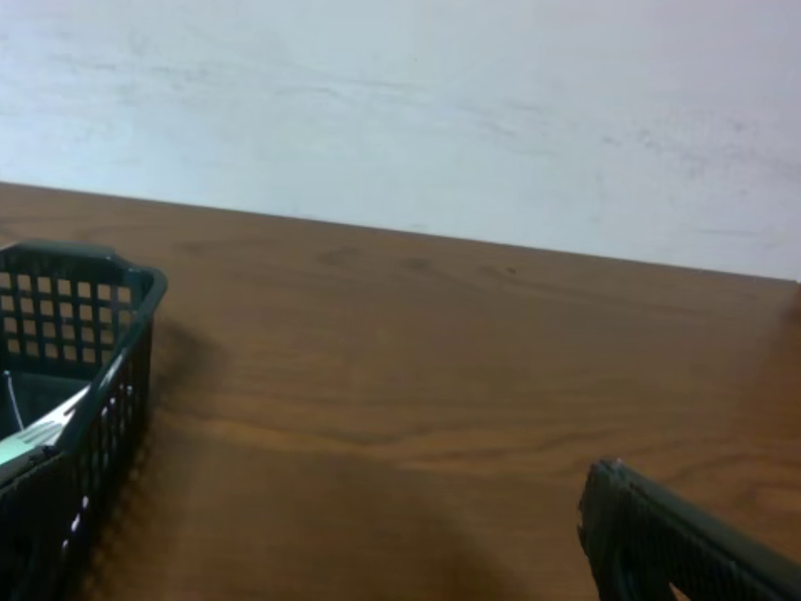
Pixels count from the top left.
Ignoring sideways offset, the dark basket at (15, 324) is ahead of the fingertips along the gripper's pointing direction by 22.2 cm.
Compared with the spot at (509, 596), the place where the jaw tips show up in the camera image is higher.
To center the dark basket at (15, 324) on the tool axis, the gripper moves 19.1 cm to the left and 8.1 cm down.
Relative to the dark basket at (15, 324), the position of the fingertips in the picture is lower.
